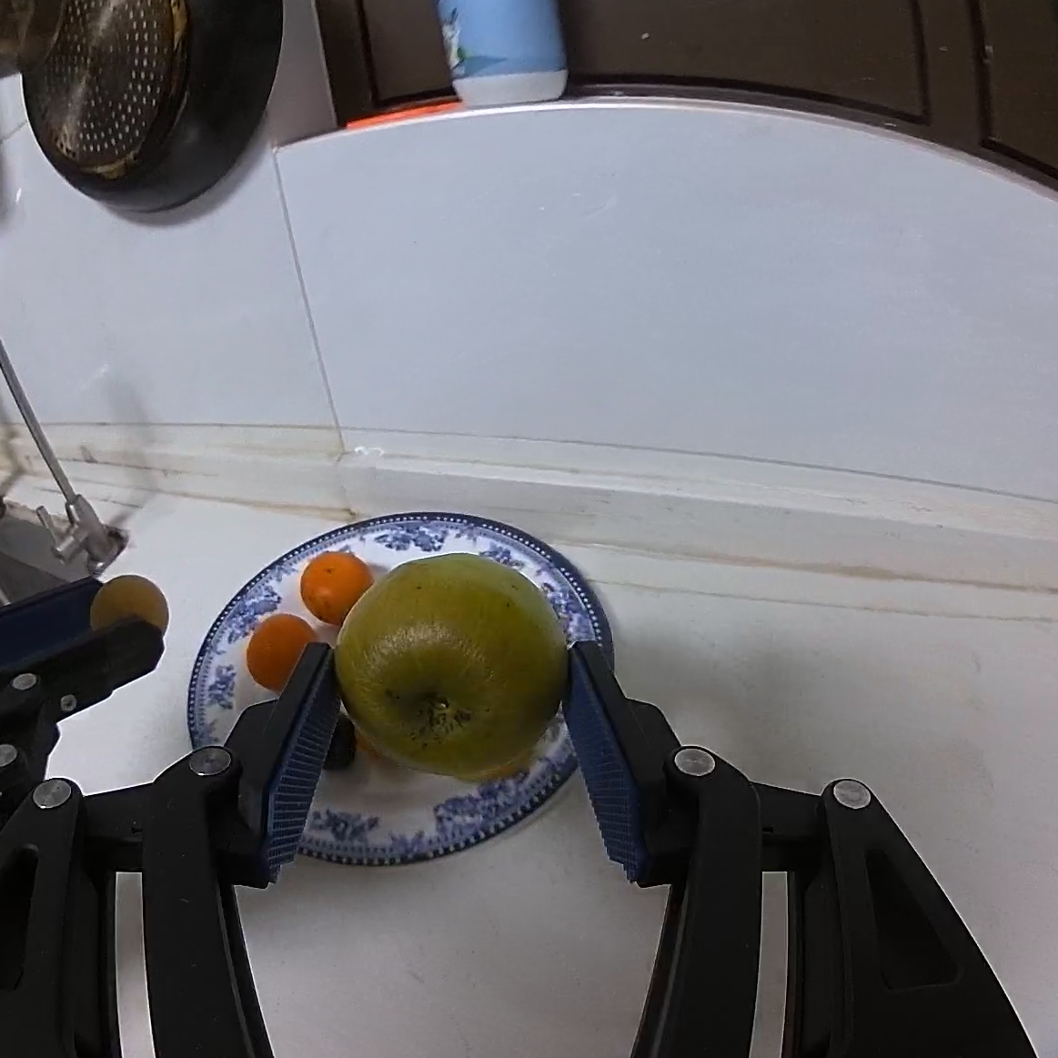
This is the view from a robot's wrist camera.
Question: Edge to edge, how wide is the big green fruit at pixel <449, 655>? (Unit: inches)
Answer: 1.8 inches.

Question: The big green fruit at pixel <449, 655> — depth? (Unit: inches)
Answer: 4.0 inches.

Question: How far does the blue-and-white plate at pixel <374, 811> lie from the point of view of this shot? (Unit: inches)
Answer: 8.1 inches.

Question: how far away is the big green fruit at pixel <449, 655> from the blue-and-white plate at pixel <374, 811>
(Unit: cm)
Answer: 14.9 centimetres.

